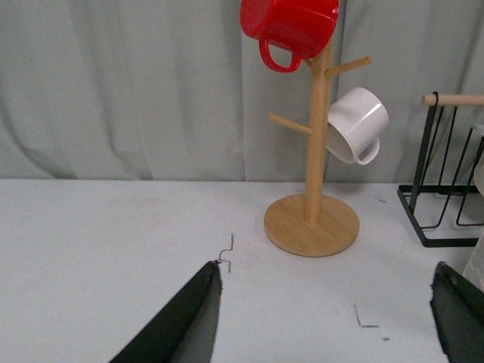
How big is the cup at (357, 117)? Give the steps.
Actual span ≈ 8.9 cm
Opposite edges: (343, 161), (367, 90)
Span in pixels = √((367 - 343)² + (161 - 90)²) = 75 px
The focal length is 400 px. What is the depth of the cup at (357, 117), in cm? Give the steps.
Distance from the camera = focal length × actual span / span in pixels = 400 × 8.9 / 75 = 47.5 cm
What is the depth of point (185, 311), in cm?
7.8
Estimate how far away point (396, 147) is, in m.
0.58
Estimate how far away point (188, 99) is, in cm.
52.6
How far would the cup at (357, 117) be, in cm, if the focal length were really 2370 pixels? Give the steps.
Distance from the camera = focal length × actual span / span in pixels = 2370 × 8.9 / 75 = 281.2 cm
